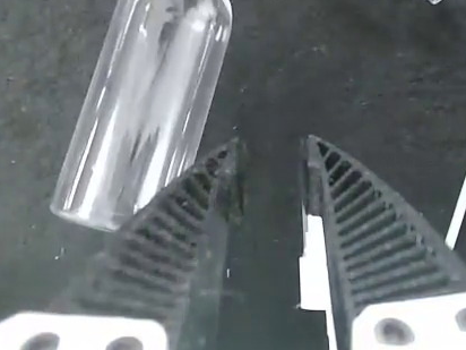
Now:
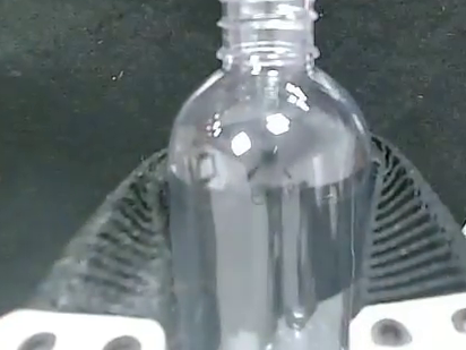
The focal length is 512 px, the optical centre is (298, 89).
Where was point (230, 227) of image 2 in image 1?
out of view
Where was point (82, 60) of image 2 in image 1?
[23, 248]
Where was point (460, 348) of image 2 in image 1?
on the gripper
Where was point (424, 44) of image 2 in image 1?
[343, 120]
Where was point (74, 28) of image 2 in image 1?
[8, 219]
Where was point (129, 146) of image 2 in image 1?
hidden
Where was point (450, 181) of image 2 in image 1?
hidden
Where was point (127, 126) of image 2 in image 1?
hidden
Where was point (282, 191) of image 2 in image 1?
out of view
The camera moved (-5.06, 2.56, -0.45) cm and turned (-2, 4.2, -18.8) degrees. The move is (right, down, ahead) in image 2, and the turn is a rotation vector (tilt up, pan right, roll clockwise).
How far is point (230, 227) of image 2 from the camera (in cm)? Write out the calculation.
In image 1: out of view, so can't triangulate
Depth ≈ 12.0 cm
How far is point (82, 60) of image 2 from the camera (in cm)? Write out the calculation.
In image 1: (23, 248)
Lens distortion: small
Without the rotation = (23, 248) rotated by (2, -4.2, 18.8) degrees = (-61, 129)
Disparity in x = -61 - 82 = -143 px
Pixels from centre = -61 - 298 = -359 px
Depth = (focal length × move right - pixels from centre × move ahead) / disparity = (512 × (-5.06) - (-359) × (-0.45)) / (-143) = (-2590.72 - 161.55) / (-143) = -2752.27 / (-143) = 19.2 cm
